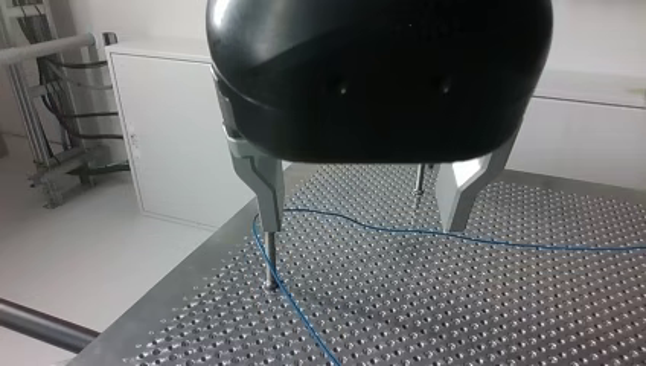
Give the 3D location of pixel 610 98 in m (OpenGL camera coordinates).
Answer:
(0.711, 0.250, -1.171)

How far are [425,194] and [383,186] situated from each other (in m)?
0.075

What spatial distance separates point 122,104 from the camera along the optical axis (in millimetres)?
1747

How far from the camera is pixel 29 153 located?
7.825ft

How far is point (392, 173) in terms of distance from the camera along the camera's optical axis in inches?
33.90

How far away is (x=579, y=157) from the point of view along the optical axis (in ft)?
4.075

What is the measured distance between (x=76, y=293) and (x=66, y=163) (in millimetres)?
757

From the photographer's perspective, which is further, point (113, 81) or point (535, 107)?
point (113, 81)

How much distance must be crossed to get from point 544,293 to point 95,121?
81.78 inches

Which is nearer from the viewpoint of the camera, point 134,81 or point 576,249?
point 576,249

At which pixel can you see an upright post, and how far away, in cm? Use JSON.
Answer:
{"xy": [270, 260], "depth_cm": 54.5}

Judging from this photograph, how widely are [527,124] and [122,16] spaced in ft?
5.205

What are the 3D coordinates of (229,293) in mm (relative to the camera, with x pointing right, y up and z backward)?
(-119, -115, -556)

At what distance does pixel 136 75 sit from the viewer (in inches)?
65.36

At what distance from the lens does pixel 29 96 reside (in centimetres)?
184.4

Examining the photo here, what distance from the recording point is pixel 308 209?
72.3 cm

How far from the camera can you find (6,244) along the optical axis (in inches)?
70.75

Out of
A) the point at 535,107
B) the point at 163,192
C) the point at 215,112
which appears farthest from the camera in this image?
the point at 163,192
